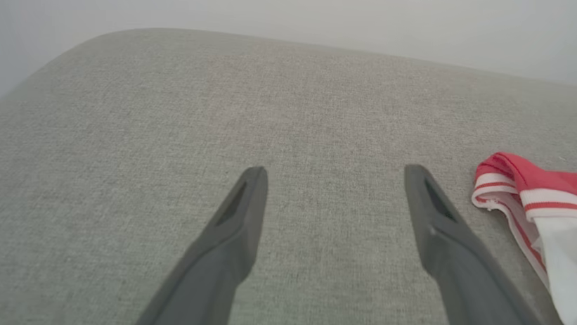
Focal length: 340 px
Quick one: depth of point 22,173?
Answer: About 9.3 inches
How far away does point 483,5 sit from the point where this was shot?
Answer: About 19.9 inches
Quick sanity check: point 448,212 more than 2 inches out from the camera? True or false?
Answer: True
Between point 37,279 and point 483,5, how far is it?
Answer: About 24.7 inches
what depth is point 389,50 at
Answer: About 23.0 inches
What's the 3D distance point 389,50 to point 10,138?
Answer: About 20.7 inches
